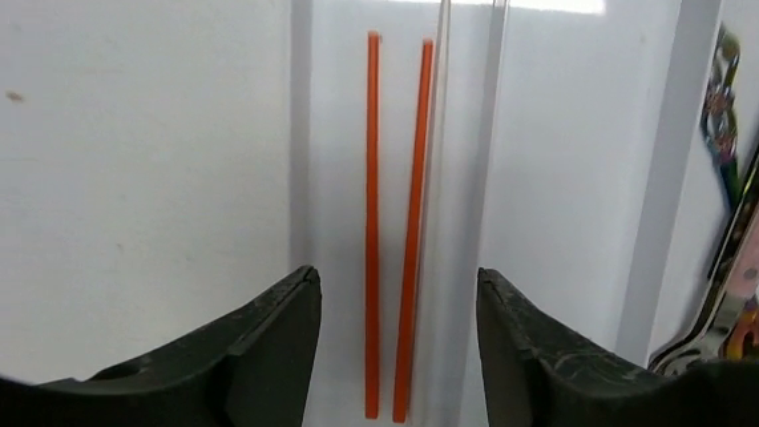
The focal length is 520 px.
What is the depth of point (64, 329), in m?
0.26
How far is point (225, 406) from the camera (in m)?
0.08
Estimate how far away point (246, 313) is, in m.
0.10
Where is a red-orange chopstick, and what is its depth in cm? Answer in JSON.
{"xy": [420, 136], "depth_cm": 23.3}
